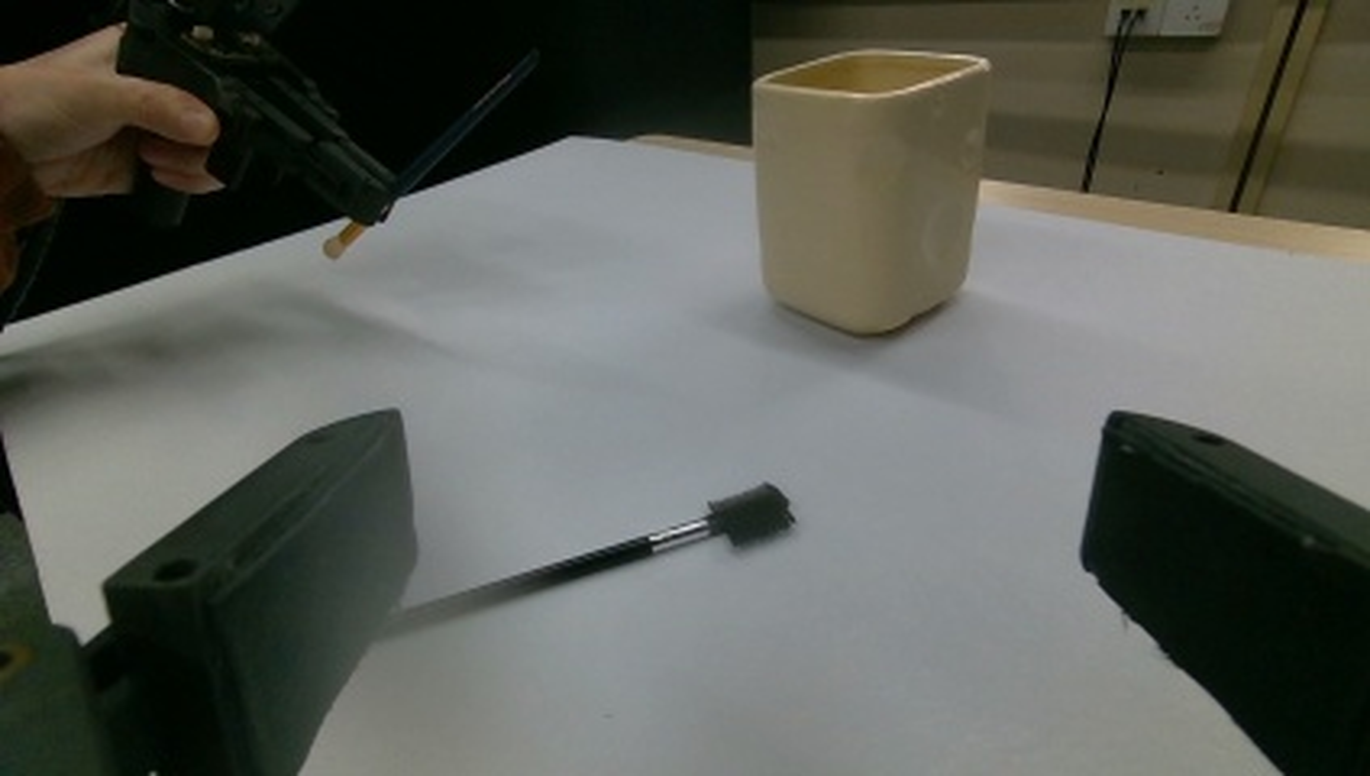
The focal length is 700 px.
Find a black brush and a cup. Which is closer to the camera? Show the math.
Black brush: at (748, 515), depth ≈ 23.9 cm
Cup: at (867, 118), depth ≈ 26.8 cm
Comparison: 23.9 < 26.8
Closer: black brush
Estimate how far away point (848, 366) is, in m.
0.311
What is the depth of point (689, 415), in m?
0.294
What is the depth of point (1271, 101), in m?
1.132
